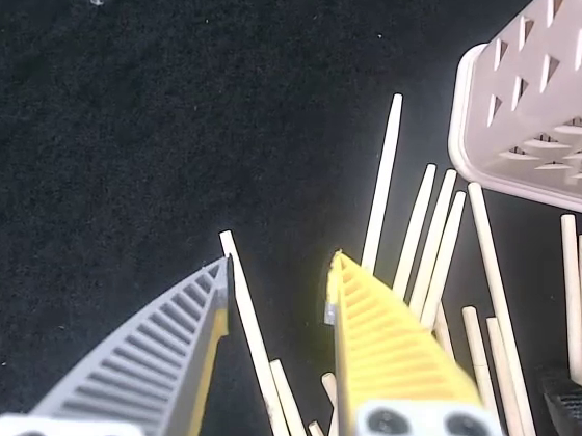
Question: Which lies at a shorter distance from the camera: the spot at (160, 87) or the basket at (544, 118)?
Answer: Going with the basket at (544, 118).

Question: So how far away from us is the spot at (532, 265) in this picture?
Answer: About 21.7 centimeters from the camera.

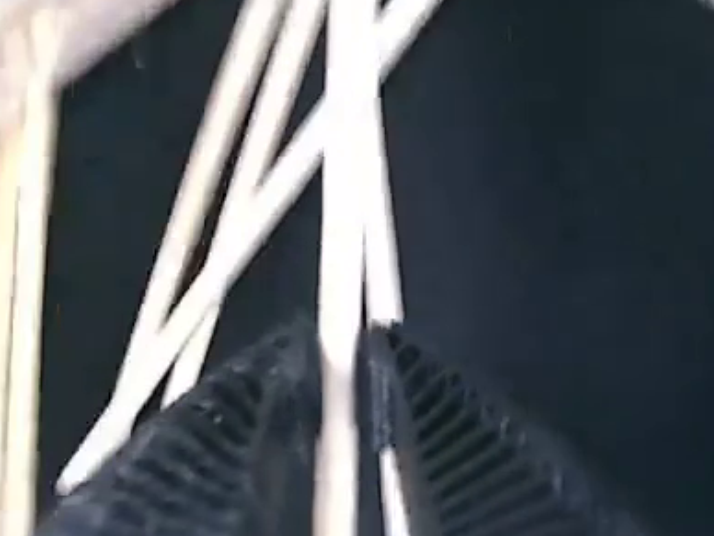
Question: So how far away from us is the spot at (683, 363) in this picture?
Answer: About 20.3 centimeters from the camera.

